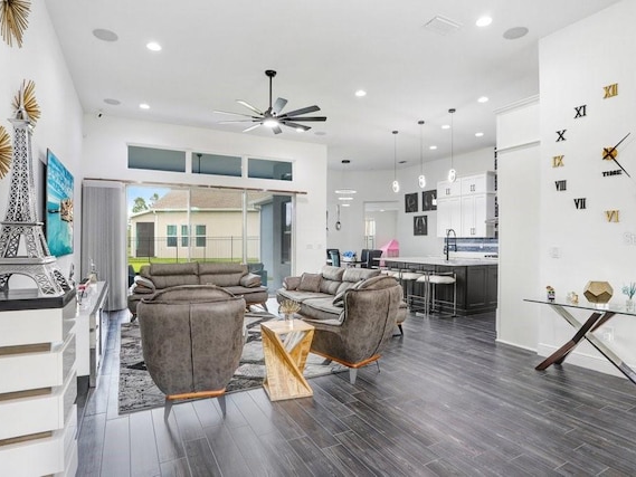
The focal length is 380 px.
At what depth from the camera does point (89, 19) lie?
13.6 feet

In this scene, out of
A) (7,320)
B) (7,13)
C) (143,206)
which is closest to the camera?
(7,320)

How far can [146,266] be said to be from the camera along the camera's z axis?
21.9 feet

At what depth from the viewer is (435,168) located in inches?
428

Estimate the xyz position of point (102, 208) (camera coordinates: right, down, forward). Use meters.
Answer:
(-3.90, -0.55, 7.05)

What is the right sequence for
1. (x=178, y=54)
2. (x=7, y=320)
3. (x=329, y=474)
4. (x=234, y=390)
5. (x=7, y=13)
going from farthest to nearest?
(x=178, y=54), (x=234, y=390), (x=7, y=13), (x=329, y=474), (x=7, y=320)

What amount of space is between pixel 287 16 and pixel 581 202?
3623mm

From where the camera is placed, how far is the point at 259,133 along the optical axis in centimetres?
835

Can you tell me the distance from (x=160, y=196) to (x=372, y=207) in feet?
22.4

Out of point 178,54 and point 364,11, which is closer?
point 364,11

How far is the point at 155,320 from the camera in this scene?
267 cm

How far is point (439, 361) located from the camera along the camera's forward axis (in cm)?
415

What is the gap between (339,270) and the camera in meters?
6.20

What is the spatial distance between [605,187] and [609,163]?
0.23 m

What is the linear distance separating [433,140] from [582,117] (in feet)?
16.3

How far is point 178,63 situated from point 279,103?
1.44 m

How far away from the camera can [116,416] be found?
2966 mm

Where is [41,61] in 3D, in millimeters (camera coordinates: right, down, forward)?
(-2624, -1682, 3731)

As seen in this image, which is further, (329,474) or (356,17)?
(356,17)

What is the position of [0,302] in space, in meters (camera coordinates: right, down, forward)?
(-1.35, 0.27, 1.68)

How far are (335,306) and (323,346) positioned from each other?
0.99 m

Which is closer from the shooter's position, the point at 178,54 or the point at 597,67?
the point at 597,67

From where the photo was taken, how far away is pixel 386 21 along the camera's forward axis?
4.03 m
